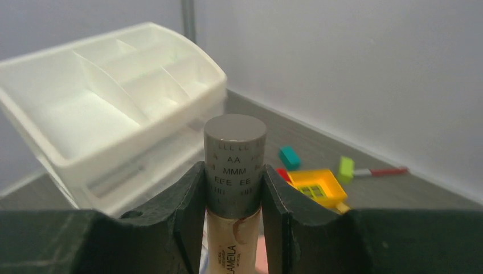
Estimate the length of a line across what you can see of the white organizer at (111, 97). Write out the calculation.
True span ≈ 23.0 cm
Edges: (98, 36), (141, 195)
Span in pixels = sqrt((141 - 98)^2 + (195 - 36)^2) = 165 px
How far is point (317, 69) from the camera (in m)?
0.577
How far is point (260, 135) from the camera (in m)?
0.111
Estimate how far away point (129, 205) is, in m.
0.307
